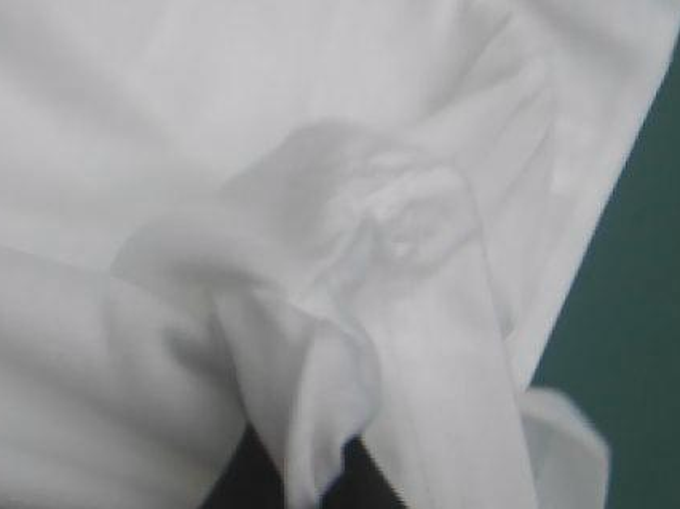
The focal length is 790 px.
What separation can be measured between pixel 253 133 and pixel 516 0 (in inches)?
3.61

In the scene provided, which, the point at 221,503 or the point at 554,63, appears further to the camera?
the point at 554,63

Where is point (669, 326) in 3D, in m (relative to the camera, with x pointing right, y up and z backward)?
(0.096, -0.021, -0.240)

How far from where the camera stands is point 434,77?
22.1 cm

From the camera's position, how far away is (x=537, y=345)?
0.225m

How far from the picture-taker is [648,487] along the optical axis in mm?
232

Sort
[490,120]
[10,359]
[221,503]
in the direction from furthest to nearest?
[490,120] > [10,359] > [221,503]

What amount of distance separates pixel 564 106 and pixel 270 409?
0.157 m

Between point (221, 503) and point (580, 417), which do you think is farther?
point (580, 417)

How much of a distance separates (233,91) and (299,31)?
27 mm

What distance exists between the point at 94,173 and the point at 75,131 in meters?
0.011

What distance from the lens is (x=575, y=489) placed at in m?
0.223

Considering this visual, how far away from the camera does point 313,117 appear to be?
20.7cm

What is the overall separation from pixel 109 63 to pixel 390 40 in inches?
3.06

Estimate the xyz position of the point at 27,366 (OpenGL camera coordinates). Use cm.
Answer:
(-6.5, -2.3, -16.2)

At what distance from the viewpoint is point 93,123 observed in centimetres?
18.7

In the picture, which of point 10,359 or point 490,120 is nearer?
point 10,359

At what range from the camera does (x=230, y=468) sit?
0.099 meters

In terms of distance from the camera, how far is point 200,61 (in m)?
0.199

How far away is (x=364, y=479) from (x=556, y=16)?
0.600ft

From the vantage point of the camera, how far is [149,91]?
19.2 centimetres

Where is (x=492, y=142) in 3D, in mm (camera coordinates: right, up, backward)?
(41, 30, -218)

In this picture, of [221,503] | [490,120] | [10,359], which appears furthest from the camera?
[490,120]
